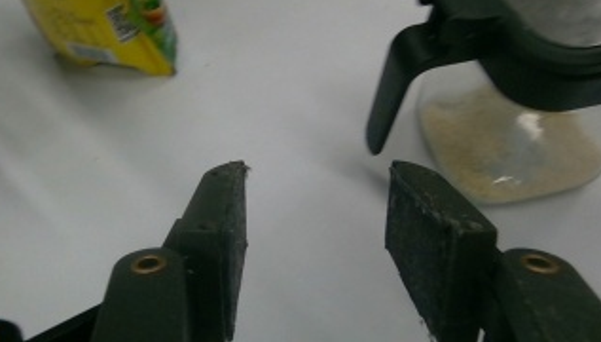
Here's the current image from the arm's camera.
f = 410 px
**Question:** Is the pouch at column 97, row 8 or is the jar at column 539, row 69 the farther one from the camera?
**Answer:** pouch

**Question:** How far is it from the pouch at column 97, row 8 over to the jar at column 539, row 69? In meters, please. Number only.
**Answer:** 0.199

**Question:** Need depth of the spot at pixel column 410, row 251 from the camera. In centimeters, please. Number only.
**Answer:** 9.1

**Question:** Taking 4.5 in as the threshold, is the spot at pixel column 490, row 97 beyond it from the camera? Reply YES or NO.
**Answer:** YES

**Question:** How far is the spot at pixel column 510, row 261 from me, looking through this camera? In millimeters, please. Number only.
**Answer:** 71

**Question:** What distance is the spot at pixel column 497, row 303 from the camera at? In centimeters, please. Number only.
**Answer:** 7.0

